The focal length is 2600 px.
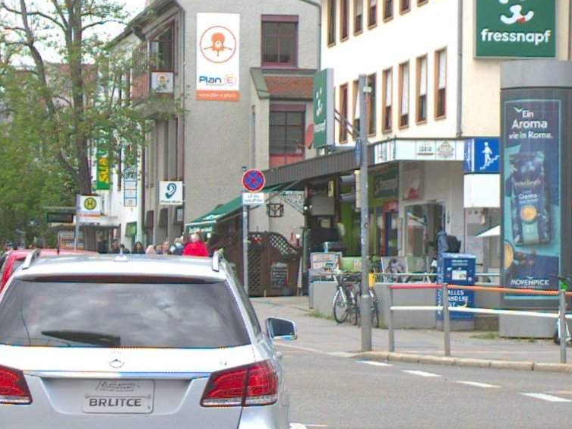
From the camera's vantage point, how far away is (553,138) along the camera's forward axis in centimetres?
4503

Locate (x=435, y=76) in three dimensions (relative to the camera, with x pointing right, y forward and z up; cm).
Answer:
(385, 6725, 353)

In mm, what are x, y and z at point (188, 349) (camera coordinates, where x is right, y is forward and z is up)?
(-485, 12908, -668)

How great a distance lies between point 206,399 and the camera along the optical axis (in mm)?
12904

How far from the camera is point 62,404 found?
12.9 meters

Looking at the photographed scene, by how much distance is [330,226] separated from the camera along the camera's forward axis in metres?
80.0

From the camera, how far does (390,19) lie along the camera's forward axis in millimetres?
73488

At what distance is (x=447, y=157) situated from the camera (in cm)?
5909

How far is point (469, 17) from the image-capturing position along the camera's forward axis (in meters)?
63.9

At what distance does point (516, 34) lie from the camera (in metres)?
62.0

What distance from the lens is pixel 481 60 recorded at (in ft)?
206
